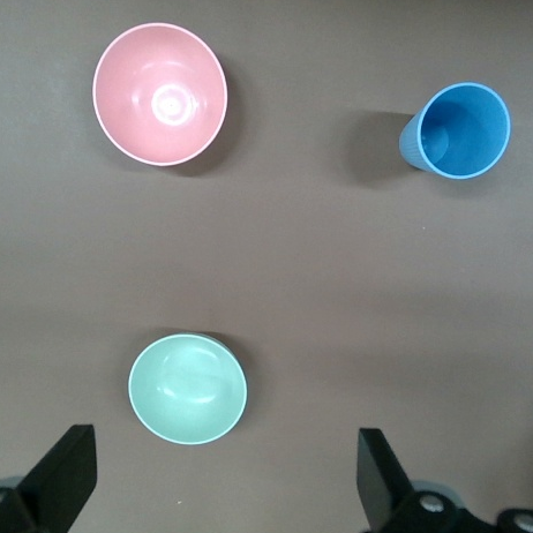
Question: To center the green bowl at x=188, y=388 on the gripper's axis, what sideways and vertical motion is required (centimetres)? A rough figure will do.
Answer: 7 left / 13 down

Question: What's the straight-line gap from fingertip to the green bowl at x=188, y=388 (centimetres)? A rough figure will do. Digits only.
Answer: 41

